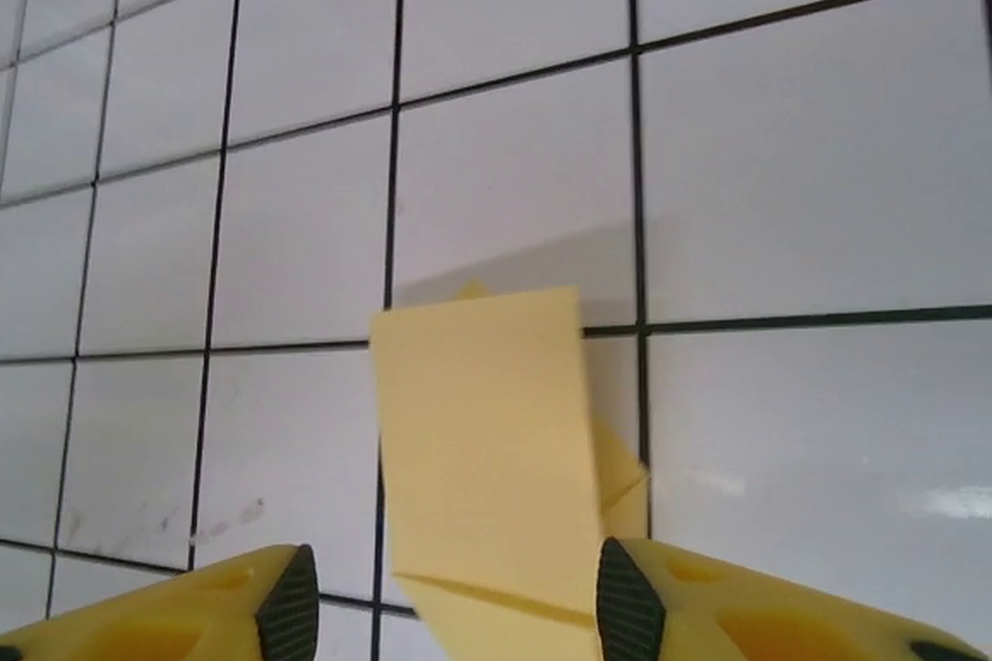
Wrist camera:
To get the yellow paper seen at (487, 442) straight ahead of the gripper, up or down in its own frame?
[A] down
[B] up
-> [A]
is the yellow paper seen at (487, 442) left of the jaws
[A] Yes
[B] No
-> [B]
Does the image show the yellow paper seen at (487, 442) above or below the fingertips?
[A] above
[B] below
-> [A]
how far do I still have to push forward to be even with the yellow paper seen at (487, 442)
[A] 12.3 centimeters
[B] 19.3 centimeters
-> [A]
